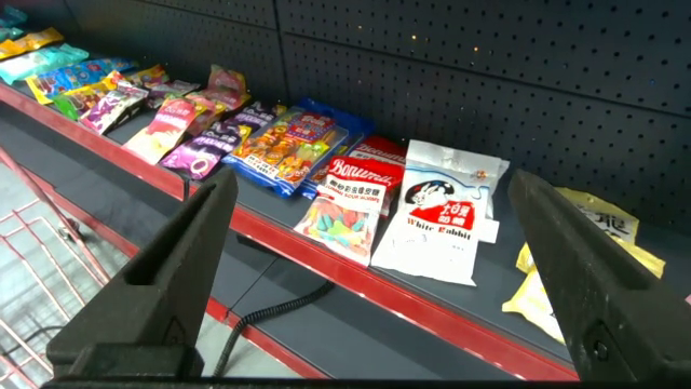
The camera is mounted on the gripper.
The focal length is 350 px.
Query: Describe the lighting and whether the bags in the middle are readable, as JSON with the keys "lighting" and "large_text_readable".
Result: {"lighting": "bright", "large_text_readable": true}
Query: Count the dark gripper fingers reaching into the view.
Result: There are two dark gripper fingers.
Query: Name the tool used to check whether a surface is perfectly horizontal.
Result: A spirit level
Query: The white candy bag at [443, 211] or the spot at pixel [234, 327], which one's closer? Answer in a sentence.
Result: The closer one is the white candy bag at [443, 211].
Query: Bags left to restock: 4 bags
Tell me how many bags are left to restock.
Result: 4 bags
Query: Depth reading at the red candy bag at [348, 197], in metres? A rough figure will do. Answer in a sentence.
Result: It's 0.53 m away.
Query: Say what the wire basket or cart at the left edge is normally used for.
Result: It is normally used for holding and carrying goods while shopping.
